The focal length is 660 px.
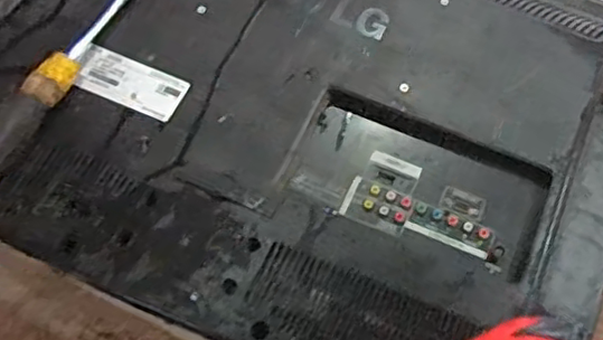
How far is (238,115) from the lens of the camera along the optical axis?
0.570 meters

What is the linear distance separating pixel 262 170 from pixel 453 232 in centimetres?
16.4

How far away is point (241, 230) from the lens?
1.752 feet

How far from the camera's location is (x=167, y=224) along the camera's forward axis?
0.536 m

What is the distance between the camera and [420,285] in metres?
0.504

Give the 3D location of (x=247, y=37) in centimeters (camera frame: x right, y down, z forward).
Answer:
(-4.5, -11.9, 59.7)

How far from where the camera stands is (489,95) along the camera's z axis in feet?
1.824

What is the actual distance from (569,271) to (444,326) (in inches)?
4.98

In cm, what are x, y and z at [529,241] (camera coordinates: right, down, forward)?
(18.7, 5.9, 52.0)

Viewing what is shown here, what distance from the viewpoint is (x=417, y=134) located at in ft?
1.849

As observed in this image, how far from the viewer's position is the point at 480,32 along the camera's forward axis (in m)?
0.579

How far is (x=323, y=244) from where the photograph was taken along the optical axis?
0.520m

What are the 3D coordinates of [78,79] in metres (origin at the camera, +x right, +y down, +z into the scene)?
(-0.176, -0.076, 0.581)

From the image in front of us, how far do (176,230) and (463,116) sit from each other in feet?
0.817

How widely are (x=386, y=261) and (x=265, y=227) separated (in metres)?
0.098

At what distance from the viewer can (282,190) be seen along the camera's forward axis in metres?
0.553

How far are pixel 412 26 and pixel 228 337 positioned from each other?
303 mm

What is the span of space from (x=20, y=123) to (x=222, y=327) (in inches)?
8.80
